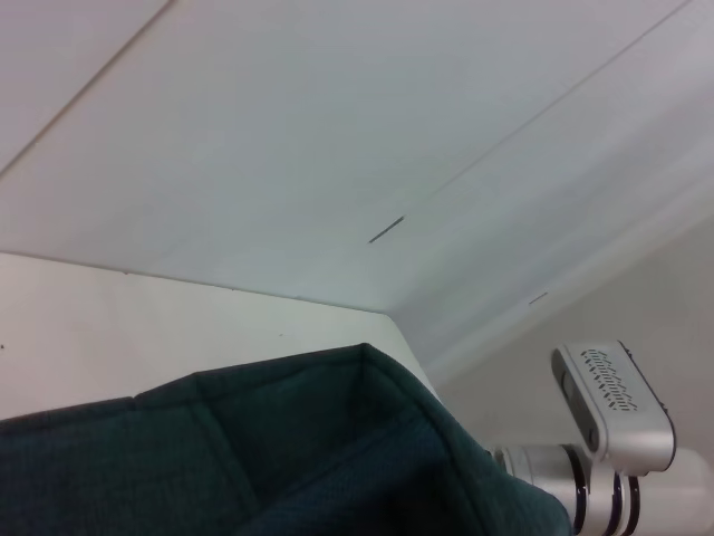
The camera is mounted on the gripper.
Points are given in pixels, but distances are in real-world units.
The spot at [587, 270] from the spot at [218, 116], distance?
38.2 in

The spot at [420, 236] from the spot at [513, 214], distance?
5.6 in

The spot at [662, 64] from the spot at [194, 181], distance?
17.0 in

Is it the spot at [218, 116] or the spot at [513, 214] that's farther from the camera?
The spot at [513, 214]

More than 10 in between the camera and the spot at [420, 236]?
Yes

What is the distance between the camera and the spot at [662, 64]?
24.0 in

